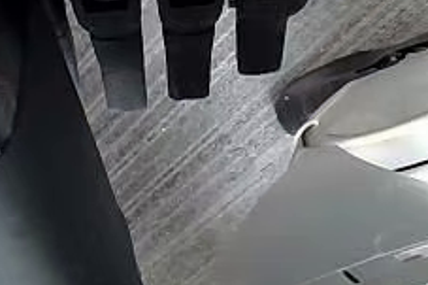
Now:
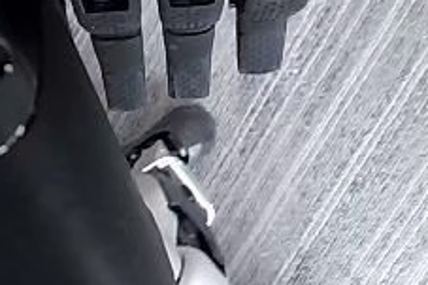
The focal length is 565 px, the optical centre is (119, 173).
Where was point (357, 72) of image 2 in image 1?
out of view
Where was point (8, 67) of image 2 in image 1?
on the gripper
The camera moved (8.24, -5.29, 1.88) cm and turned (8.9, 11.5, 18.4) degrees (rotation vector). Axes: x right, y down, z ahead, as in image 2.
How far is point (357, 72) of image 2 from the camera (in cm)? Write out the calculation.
In image 1: out of view, so can't triangulate
Depth by eye ≈ 54.4 cm
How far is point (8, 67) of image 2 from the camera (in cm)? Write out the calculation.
In image 1: it moves with the camera, so can't triangulate
Depth by eye ≈ 6.2 cm
